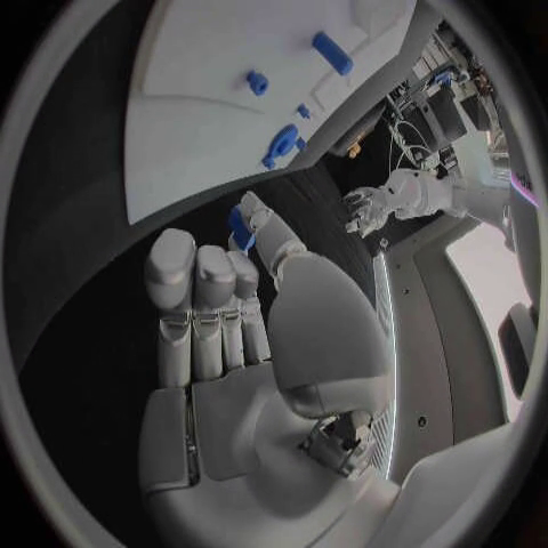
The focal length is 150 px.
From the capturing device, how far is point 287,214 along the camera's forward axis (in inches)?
43.42

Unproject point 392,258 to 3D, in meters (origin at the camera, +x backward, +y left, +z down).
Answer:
(-2.362, -2.312, -0.224)

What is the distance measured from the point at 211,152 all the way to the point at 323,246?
1.324 m

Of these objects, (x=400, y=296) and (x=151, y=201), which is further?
(x=400, y=296)

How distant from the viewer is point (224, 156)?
16.7cm

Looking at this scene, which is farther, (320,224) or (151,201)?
(320,224)

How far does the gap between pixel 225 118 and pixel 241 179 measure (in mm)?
158

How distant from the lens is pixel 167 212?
0.167 meters

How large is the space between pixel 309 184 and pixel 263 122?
1.648m

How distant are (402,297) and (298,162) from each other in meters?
2.237

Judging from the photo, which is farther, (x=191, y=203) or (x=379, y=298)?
(x=379, y=298)

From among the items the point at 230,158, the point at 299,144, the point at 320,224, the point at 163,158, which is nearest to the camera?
the point at 163,158

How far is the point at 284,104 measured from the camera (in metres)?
0.151

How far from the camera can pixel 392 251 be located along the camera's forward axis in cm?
246.2

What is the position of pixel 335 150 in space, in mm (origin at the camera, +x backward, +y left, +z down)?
(-1175, -605, -912)

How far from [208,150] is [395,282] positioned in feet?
9.087

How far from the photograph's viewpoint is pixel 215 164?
16.6 centimetres

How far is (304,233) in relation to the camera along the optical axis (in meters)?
1.183

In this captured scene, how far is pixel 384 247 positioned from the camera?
8.653ft

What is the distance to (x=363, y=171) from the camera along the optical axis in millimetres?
2215

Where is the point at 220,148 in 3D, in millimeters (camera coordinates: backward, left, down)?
(-149, 55, -114)

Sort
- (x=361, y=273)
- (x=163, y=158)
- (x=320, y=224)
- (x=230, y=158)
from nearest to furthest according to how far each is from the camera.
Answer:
(x=163, y=158) < (x=230, y=158) < (x=320, y=224) < (x=361, y=273)

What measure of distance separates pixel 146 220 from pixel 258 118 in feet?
0.537
